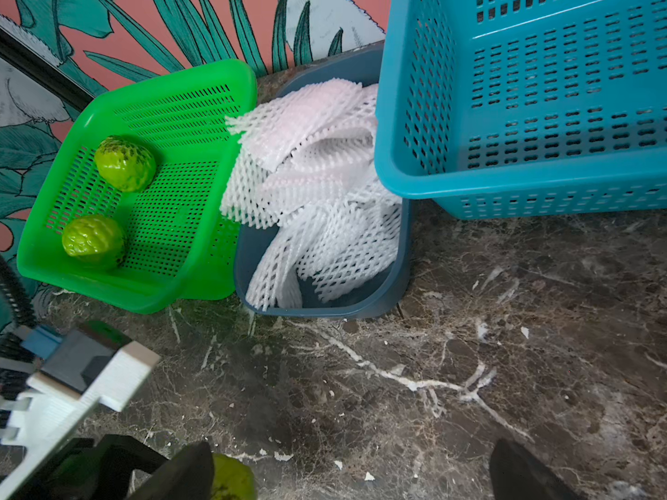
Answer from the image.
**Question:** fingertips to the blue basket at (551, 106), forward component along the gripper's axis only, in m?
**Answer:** approximately 0.247 metres

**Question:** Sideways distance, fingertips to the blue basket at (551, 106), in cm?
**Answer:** 17.8 centimetres to the right

